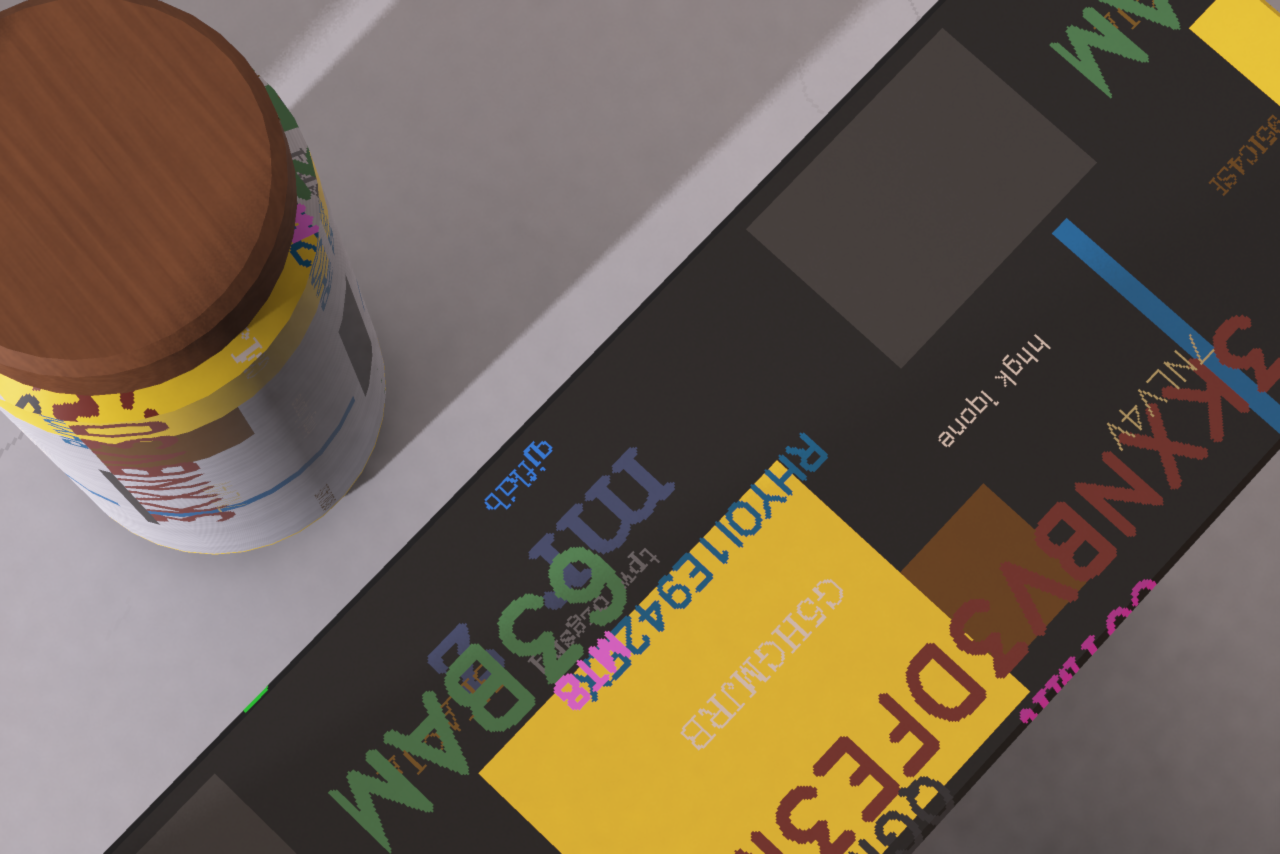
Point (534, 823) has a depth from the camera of 27 cm.
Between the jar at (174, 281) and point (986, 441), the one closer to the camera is point (986, 441).
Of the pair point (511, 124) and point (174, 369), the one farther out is point (511, 124).
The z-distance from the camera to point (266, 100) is 37 cm.
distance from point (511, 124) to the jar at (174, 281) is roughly 16 cm
